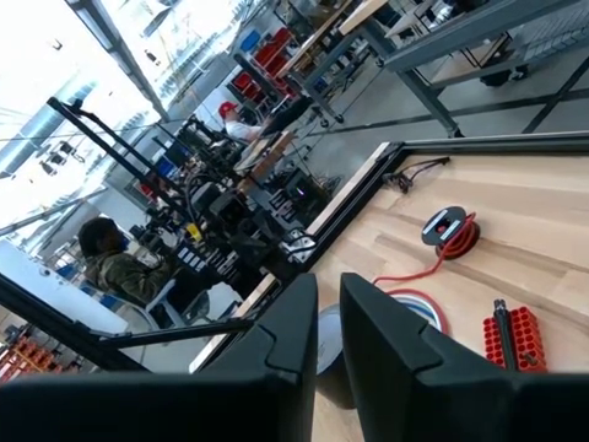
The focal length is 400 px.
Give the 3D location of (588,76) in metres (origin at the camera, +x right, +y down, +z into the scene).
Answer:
(1.386, -0.680, 1.842)

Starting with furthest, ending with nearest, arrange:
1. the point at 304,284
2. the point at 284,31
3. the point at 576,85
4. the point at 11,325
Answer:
the point at 284,31, the point at 11,325, the point at 576,85, the point at 304,284

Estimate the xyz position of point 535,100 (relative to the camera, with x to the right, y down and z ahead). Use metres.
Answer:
(1.258, -0.631, 2.043)

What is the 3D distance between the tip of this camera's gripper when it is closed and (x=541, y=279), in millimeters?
379

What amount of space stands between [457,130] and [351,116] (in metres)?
2.402

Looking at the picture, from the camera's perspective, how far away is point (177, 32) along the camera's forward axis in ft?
15.243

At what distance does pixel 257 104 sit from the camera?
487.3cm

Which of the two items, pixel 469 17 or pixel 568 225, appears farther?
pixel 469 17

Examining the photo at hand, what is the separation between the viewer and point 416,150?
81.0 centimetres

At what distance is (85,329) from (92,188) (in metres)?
4.389

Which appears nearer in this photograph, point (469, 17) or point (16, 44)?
point (469, 17)

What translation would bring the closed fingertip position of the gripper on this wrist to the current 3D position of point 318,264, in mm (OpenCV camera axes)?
(40, 74, 724)

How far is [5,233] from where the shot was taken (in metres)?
4.321

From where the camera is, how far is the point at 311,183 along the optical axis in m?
2.922

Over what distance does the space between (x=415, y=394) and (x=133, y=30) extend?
207.54 inches

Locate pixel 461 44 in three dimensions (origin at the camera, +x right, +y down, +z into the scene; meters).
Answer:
(0.684, -0.719, 1.599)

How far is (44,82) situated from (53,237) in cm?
169.9

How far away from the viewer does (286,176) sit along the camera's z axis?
2850 millimetres

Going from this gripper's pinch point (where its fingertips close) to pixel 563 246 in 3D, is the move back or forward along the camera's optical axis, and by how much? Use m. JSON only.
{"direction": "forward", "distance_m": 0.296}

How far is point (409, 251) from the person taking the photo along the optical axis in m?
0.615

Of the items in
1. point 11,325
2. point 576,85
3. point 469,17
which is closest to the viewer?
point 469,17

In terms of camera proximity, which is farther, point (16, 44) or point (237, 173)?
point (16, 44)

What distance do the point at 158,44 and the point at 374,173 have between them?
4.549 meters

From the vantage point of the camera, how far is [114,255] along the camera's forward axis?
2346mm

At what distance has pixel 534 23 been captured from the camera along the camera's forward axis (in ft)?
5.212

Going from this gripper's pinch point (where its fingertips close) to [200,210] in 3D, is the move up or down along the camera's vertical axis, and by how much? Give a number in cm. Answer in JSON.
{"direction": "up", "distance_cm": 3.6}

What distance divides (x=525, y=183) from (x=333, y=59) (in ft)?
14.022
